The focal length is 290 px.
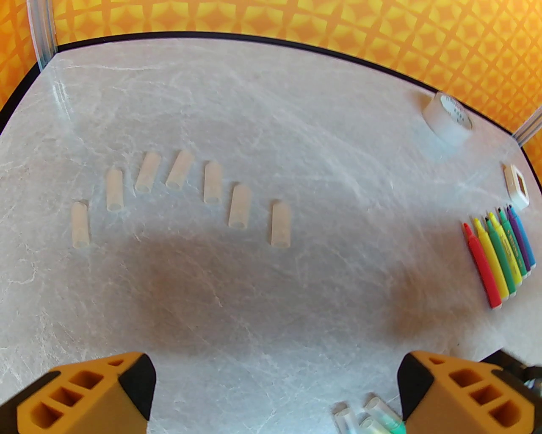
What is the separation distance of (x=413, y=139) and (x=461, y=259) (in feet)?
0.584

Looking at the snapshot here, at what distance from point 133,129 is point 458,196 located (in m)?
0.410

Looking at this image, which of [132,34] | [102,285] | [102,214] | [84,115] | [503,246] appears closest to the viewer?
[102,285]

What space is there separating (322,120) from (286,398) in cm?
28.8

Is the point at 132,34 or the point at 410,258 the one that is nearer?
the point at 410,258

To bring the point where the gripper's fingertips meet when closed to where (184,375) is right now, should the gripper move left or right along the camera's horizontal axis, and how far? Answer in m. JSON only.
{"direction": "left", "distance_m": 0.055}

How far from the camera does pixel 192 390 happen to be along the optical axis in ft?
0.564

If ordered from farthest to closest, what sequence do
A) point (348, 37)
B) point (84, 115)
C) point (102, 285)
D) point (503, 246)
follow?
point (348, 37) → point (503, 246) → point (84, 115) → point (102, 285)

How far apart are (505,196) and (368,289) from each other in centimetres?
38.3

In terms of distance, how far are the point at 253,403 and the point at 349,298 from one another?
0.382 ft

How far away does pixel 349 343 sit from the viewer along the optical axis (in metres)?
0.212

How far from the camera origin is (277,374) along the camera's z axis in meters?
0.191

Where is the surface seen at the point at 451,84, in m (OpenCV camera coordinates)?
(0.399, -0.316, 0.458)

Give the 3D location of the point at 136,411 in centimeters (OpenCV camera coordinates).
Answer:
(-4.4, 6.1, 7.1)

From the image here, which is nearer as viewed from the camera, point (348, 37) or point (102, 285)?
point (102, 285)

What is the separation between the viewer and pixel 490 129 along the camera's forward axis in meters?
0.476

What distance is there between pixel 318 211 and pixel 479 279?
0.754ft

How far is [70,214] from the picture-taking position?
0.663 ft

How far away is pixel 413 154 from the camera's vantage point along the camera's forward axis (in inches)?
13.04

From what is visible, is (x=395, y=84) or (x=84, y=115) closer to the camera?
(x=84, y=115)

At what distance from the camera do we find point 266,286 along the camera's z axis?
218 mm

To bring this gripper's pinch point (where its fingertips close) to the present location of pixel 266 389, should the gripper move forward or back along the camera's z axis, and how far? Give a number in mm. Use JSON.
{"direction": "forward", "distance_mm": 92}

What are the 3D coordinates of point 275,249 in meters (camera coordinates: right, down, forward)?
(0.005, 0.018, 0.233)

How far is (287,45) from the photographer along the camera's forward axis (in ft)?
1.305

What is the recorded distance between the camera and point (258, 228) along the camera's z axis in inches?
9.34

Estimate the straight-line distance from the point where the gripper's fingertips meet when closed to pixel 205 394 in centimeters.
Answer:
11.6

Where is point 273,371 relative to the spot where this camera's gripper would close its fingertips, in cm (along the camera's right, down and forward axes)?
(0.8, 6.0, 9.9)
